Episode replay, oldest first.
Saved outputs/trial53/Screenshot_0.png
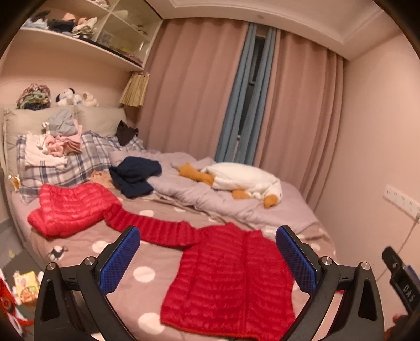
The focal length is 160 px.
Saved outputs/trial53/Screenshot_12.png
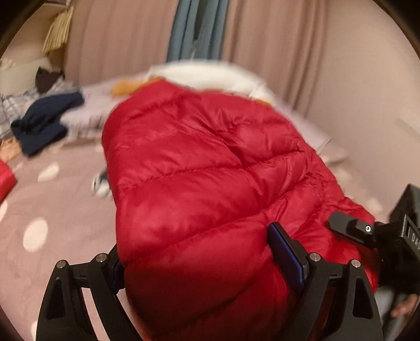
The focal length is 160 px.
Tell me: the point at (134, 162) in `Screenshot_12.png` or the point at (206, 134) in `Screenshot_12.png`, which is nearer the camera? The point at (134, 162) in `Screenshot_12.png`
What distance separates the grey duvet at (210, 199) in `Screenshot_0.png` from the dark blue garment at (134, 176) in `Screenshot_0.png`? 49.2 centimetres
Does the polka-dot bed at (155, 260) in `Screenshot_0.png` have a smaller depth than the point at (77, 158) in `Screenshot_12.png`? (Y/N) N
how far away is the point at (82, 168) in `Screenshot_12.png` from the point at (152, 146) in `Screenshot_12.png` 31.1 centimetres
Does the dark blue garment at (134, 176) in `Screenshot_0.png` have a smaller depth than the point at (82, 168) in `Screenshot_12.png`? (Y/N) N
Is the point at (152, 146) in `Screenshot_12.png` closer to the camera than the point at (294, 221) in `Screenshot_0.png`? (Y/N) Y
